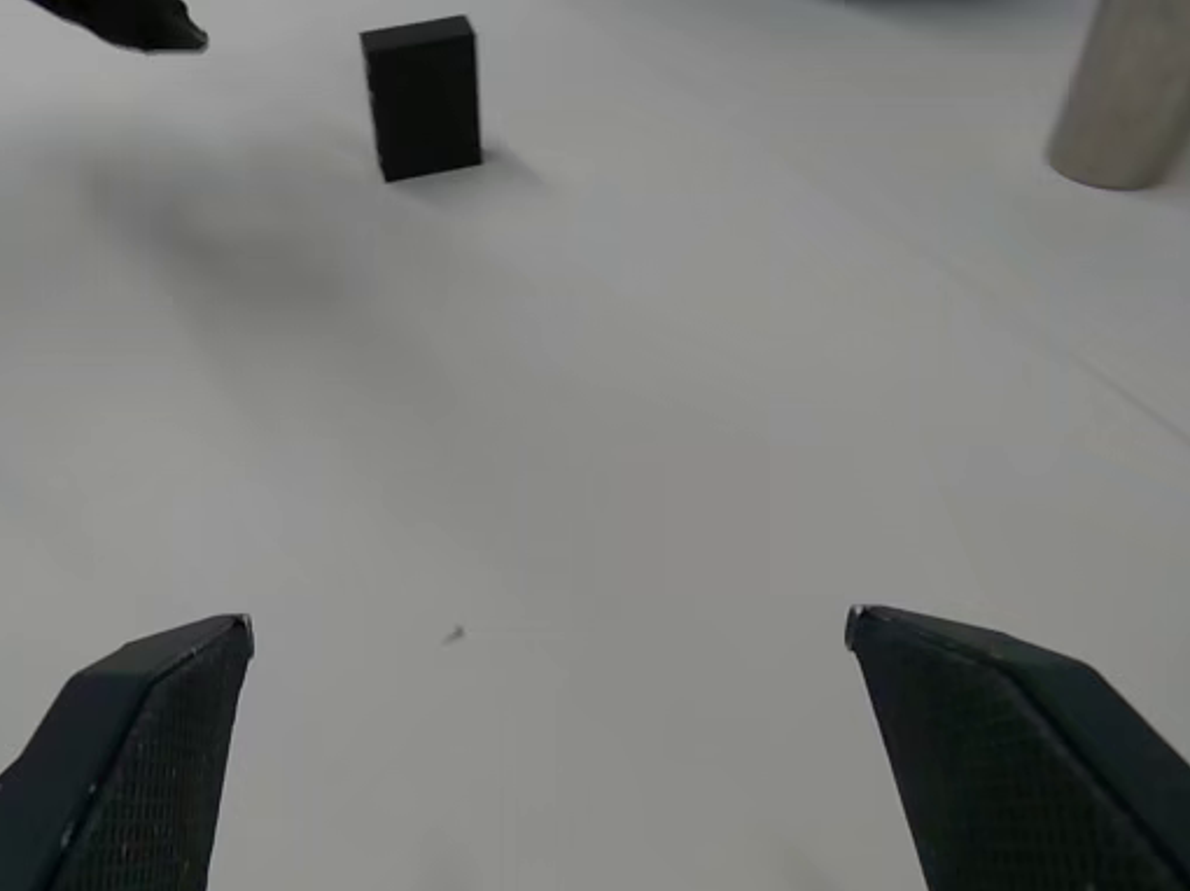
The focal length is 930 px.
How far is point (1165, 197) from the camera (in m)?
0.333
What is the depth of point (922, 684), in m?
0.088
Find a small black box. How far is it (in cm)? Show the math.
Location: (421, 66)
Edge pixels: (371, 106), (477, 91)
Size in the image = sqrt((477 - 371)**2 + (106 - 91)**2) = 107 px
Real size ~ 4.3 cm
Depth = focal length * real size / size in the image = 930 * 4.3 / 107 = 37.4 cm
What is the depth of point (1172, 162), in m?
0.339
